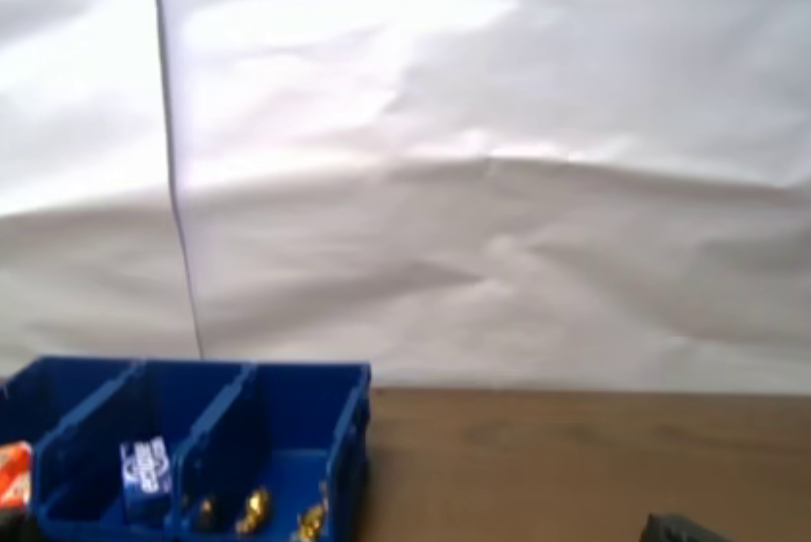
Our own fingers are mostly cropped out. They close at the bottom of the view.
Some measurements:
**whats the distance to the gold candy at pixel column 260, row 501 from the gripper fingers**
The gold candy at pixel column 260, row 501 is 14.8 inches away.

